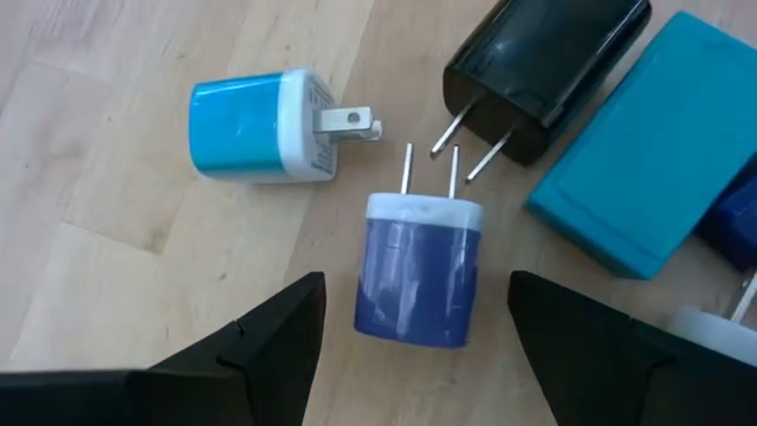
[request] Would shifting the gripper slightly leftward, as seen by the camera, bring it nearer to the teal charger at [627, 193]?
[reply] No.
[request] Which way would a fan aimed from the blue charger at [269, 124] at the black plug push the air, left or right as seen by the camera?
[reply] Right.
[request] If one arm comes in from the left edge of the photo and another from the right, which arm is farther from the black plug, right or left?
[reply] Left.
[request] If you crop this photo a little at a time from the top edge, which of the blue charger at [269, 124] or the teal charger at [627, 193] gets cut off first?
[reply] The blue charger.
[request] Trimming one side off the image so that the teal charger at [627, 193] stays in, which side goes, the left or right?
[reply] Left.
